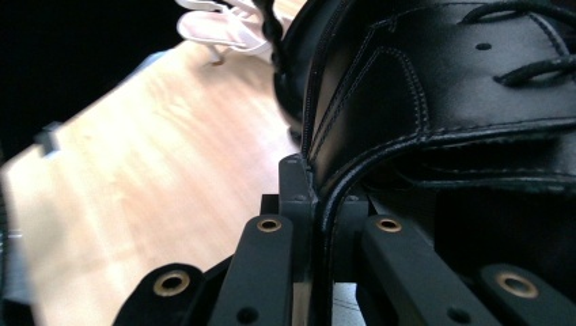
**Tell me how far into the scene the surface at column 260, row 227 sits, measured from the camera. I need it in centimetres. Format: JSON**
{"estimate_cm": 7.5}

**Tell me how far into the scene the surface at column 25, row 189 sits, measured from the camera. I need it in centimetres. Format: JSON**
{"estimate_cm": 38.4}

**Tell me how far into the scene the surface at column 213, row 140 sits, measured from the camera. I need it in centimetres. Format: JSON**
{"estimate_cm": 36.2}

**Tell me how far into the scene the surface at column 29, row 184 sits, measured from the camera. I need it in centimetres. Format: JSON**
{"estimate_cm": 38.8}

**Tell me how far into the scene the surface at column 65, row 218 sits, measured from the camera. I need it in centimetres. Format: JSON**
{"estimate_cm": 35.3}

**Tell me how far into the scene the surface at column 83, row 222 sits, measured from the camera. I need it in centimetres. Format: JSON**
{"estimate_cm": 34.6}

